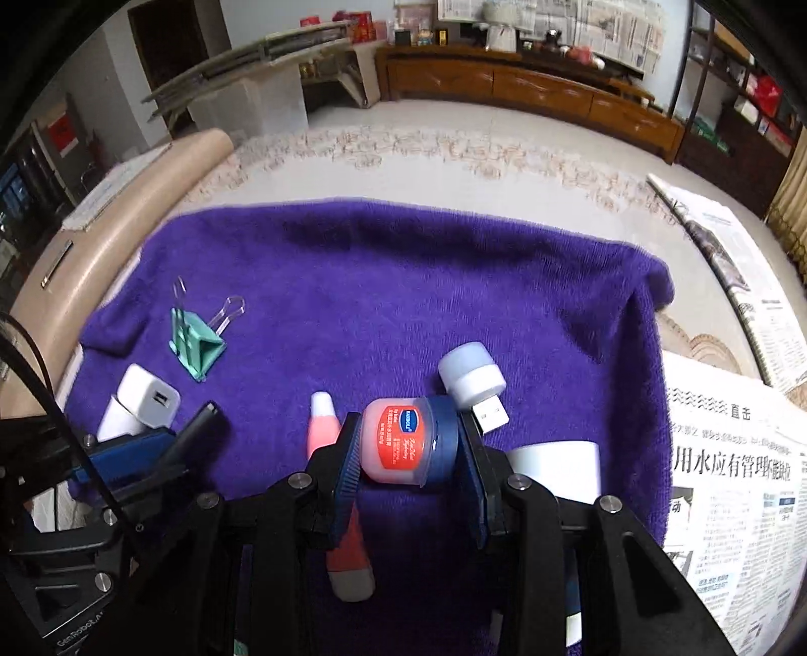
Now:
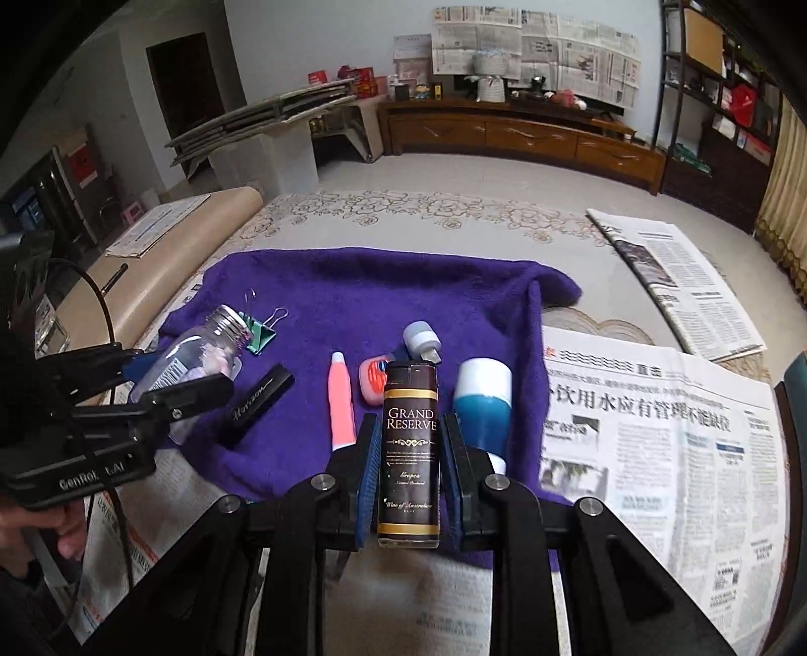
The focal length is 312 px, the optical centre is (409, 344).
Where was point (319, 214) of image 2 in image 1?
[301, 156]
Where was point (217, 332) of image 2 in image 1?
moved
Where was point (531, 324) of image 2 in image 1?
[651, 363]
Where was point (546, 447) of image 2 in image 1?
hidden
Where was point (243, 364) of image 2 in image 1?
[182, 397]
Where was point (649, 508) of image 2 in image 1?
[717, 587]
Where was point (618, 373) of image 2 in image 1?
[714, 418]
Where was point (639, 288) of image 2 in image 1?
[718, 290]
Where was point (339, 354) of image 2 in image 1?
[327, 400]
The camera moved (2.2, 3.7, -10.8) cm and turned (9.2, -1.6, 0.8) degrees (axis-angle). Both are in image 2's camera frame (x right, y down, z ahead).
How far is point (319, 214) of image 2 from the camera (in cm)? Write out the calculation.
In image 1: (301, 156)
Lens distortion: too large to triangulate
Estimated depth ≈ 42.5 cm
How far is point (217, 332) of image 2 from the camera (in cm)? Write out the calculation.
In image 1: it moved, so can't triangulate
Estimated depth ≈ 15.1 cm
